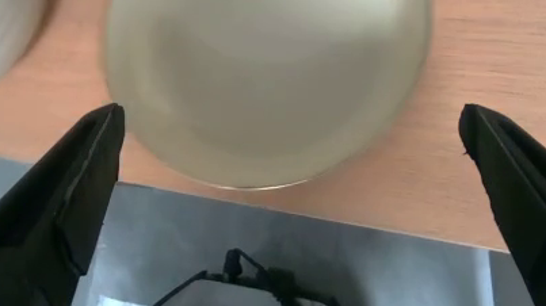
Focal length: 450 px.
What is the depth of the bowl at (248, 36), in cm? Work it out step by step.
Real size ~ 15.4 cm
Endpoints: (106, 36), (430, 36)
Size in pixels = 430 - 106 = 324 px
Depth = focal length * real size / size in pixels = 450 * 15.4 / 324 = 21.4 cm
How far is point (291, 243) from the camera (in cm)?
109.0
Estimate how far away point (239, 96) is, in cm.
20.9
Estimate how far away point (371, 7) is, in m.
0.194
